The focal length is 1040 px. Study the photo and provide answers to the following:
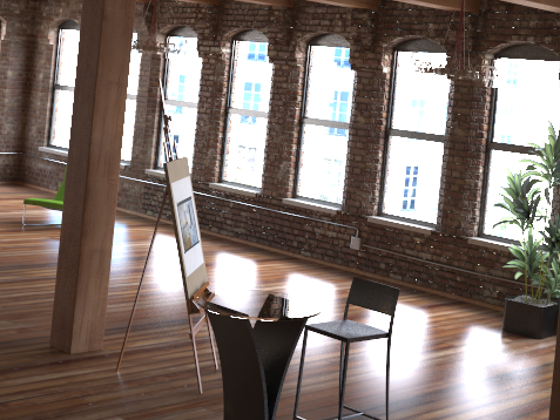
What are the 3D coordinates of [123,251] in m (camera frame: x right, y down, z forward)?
(-1.83, 0.47, 12.58)

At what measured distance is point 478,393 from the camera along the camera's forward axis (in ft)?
26.1

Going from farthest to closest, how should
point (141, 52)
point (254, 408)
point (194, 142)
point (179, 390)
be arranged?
point (194, 142) → point (141, 52) → point (179, 390) → point (254, 408)

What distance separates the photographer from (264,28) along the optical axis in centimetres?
1350

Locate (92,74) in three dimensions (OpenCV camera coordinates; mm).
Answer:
(-1417, -1028, 7918)

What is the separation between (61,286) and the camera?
8229 millimetres

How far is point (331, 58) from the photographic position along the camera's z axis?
42.5 feet

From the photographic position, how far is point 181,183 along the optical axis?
7.63 metres

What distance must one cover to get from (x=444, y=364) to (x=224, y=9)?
23.0ft

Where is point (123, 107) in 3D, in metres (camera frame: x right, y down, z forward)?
(-1.20, -0.80, 8.09)

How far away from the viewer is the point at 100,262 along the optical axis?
26.9ft

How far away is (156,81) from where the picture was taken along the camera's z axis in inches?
605

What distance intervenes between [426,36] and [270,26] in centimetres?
242

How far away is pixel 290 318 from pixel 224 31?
8810 millimetres

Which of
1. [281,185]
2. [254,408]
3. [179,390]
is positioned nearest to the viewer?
[254,408]

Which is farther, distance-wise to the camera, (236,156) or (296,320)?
(236,156)

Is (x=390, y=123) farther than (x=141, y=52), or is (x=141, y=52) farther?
(x=390, y=123)

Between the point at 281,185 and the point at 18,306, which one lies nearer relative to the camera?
the point at 18,306

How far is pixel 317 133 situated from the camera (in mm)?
13136

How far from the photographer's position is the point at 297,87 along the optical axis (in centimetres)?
1323

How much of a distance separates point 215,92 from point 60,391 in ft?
25.0

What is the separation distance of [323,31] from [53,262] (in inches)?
165

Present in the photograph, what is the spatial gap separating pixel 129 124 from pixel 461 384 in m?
9.06
